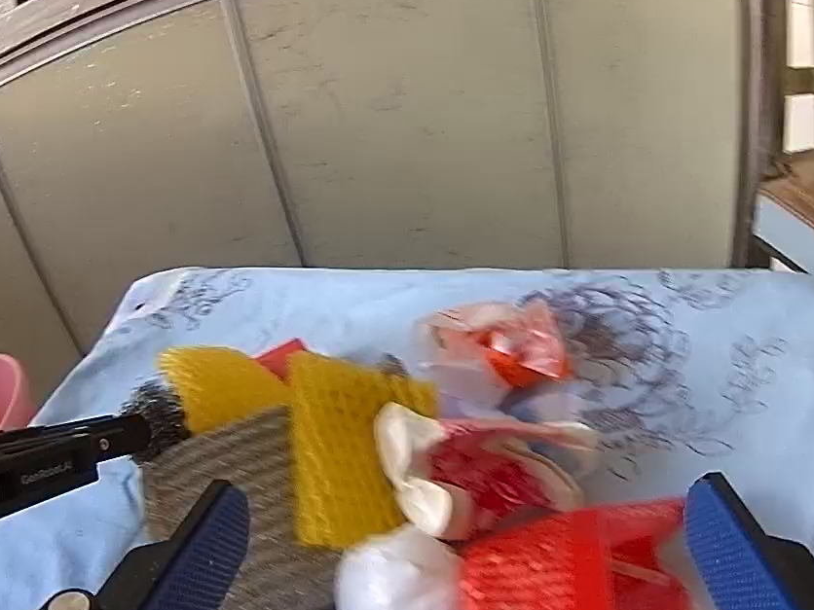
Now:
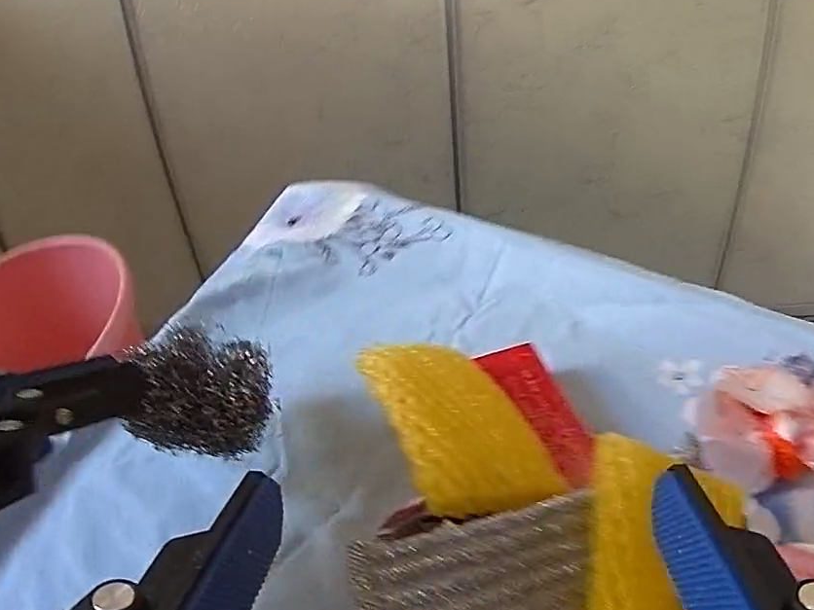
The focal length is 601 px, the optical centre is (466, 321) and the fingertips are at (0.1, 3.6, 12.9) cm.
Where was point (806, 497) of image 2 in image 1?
[550, 400]
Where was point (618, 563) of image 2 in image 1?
[308, 435]
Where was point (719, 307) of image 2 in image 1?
[470, 278]
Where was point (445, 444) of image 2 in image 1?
[207, 395]
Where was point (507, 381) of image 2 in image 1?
[279, 365]
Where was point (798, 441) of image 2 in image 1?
[517, 352]
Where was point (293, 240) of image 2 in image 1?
[137, 318]
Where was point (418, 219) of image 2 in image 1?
[226, 279]
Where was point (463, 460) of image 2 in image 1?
[217, 402]
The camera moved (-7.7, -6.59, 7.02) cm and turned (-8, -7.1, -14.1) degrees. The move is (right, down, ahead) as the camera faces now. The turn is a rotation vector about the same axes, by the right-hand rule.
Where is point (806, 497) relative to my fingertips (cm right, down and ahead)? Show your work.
Same point in image 1: (550, 400)
Lens distortion: too large to triangulate
Depth by eye ≈ 22.6 cm
Right of the camera ≈ 15.0 cm
Down from the camera ≈ 7.8 cm
Offset = (right, down, depth) - fingertips = (15.0, 7.8, 22.6) - (0.1, 3.6, 12.9) = (14.9, 4.2, 9.7) cm
Between the fingers? no
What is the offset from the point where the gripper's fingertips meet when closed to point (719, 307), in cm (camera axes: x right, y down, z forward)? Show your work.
Same point in image 1: (470, 278)
Lens distortion: too large to triangulate
Depth by eye ≈ 29.7 cm
Right of the camera ≈ 13.3 cm
Down from the camera ≈ -0.7 cm
Offset = (right, down, depth) - fingertips = (13.3, -0.7, 29.7) - (0.1, 3.6, 12.9) = (13.2, -4.3, 16.8) cm
Between the fingers? no
